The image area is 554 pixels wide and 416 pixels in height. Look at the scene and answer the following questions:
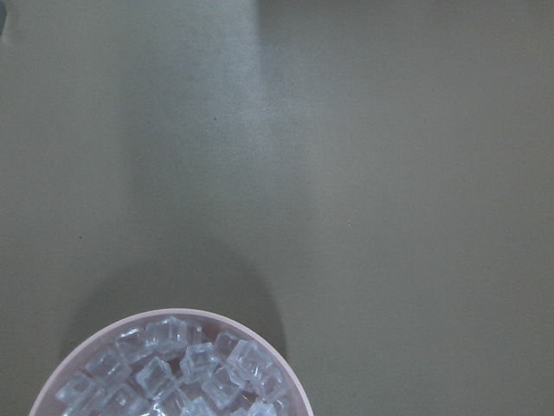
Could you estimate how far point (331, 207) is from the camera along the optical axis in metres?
0.39

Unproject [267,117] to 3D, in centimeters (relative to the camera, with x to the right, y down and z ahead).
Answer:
(-1.1, -9.1, 40.6)

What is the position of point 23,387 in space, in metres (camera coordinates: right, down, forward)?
(-0.225, 0.160, 0.353)

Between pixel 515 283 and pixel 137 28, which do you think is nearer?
pixel 515 283

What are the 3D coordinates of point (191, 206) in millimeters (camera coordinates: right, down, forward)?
(-84, 0, 388)

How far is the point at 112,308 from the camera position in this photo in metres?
0.37

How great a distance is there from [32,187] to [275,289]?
0.830ft

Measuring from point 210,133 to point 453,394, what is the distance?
0.34 m

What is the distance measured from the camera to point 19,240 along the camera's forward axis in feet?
1.23

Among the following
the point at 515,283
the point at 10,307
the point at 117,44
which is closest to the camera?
the point at 10,307

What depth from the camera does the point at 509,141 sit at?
0.41 metres

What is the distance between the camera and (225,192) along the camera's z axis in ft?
1.28

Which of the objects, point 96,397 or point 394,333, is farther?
point 394,333

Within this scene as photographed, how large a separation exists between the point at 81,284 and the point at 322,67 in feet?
1.05

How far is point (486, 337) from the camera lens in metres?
0.38

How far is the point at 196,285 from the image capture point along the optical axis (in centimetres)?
37.5

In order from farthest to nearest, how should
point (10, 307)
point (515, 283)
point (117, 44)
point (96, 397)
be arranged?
point (117, 44) > point (515, 283) > point (10, 307) > point (96, 397)

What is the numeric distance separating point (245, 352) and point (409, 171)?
0.776 ft

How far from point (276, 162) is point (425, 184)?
0.494 feet

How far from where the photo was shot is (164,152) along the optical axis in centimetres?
39.6

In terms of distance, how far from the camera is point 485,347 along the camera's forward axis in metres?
0.38

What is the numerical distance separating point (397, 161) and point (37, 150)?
0.36 m

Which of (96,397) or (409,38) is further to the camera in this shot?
(409,38)
